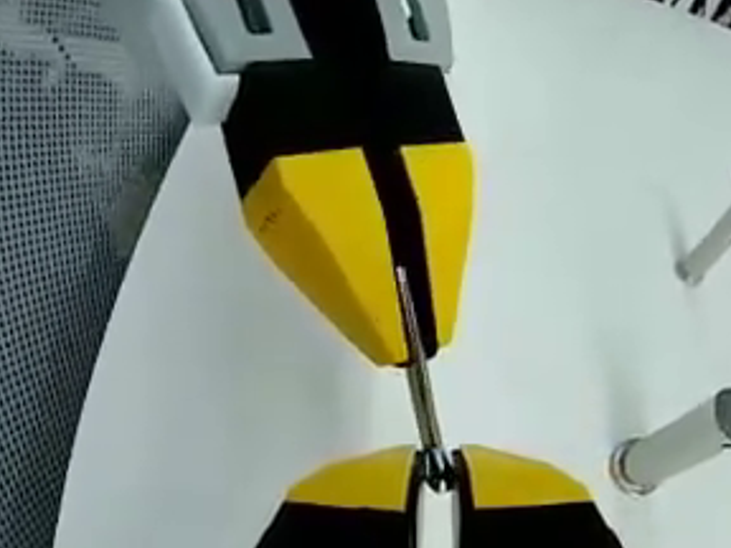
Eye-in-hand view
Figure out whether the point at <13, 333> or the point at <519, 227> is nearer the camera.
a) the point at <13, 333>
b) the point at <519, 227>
a
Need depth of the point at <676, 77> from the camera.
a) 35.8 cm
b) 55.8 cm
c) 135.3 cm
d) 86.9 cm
a
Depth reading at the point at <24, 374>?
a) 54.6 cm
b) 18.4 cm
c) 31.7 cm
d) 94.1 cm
b
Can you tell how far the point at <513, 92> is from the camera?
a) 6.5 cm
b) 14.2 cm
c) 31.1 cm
c
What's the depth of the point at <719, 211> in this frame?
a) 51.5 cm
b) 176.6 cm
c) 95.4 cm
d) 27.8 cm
d
